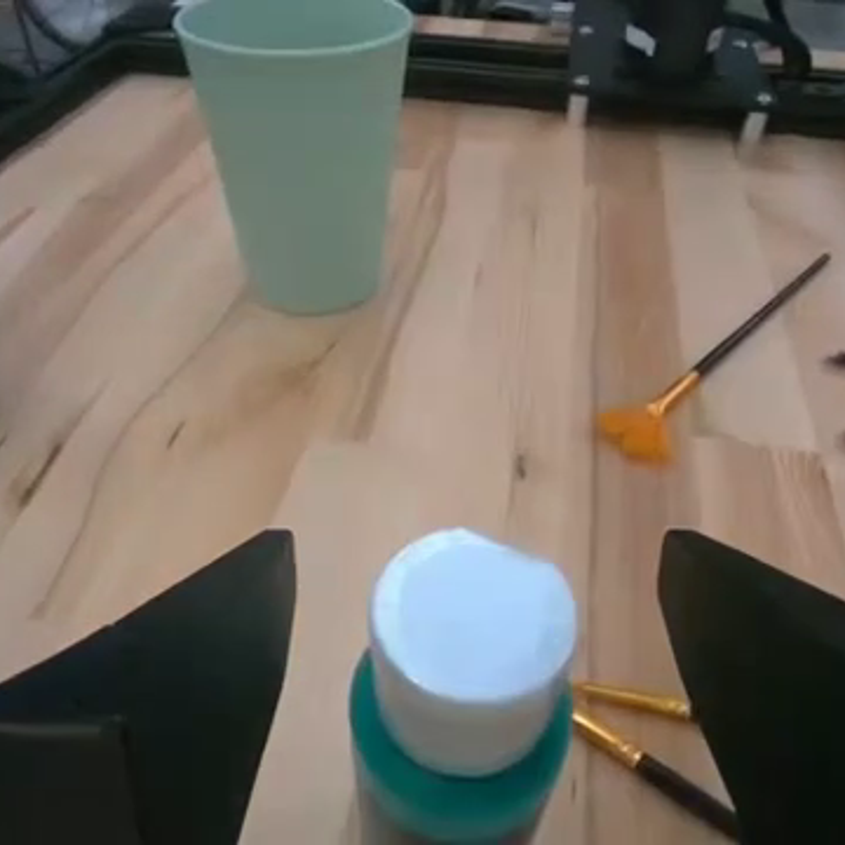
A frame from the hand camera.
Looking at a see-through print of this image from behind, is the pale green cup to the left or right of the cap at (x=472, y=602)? right
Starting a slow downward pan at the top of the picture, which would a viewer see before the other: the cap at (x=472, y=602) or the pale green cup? the pale green cup
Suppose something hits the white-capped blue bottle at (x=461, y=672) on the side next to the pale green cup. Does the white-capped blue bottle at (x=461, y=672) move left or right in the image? right
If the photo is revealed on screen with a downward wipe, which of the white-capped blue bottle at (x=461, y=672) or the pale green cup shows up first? the pale green cup
